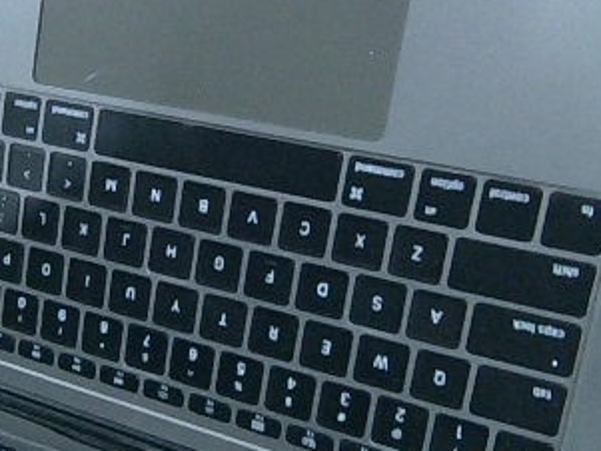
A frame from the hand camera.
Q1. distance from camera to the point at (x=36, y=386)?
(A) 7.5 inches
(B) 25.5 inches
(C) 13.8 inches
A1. (C)

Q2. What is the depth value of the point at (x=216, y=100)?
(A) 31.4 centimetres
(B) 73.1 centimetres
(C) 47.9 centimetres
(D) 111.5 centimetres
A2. (A)

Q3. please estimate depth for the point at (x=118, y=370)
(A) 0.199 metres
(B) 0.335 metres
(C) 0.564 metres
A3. (B)

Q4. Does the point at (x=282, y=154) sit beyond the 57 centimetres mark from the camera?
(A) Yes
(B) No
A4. (B)

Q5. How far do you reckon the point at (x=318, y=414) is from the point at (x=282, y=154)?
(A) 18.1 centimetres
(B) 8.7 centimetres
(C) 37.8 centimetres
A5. (B)

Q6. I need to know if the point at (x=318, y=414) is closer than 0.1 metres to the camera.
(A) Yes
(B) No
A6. (B)

